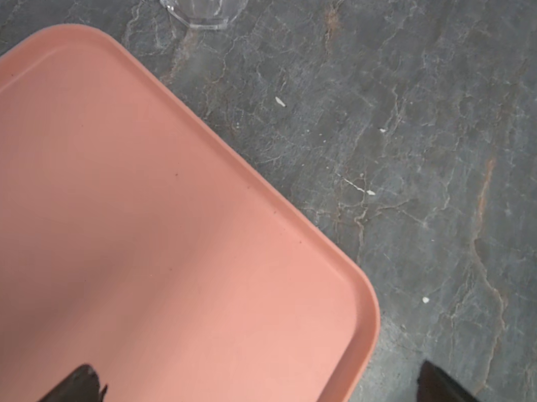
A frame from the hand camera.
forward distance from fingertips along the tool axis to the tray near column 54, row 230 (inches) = 4
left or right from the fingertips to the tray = left
